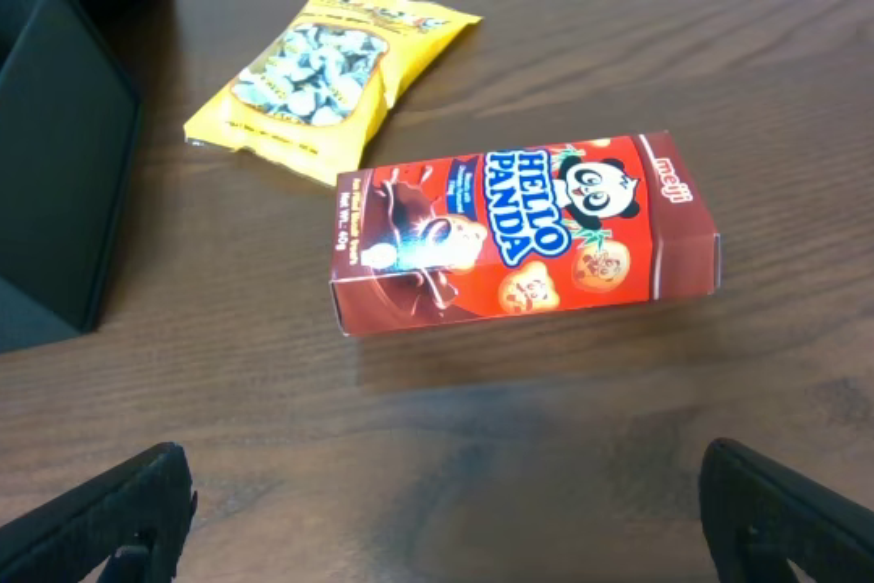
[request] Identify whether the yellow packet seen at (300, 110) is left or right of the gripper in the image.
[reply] From what I can see, left.
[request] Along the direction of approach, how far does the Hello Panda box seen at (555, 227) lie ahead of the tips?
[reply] Approx. 4.4 inches.
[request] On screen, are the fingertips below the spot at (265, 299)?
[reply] Yes.
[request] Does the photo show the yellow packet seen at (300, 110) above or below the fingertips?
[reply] The yellow packet seen at (300, 110) appears above the fingertips in the photo.
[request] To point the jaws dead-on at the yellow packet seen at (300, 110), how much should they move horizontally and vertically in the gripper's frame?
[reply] Go 2.9 inches left and 1.6 inches up.
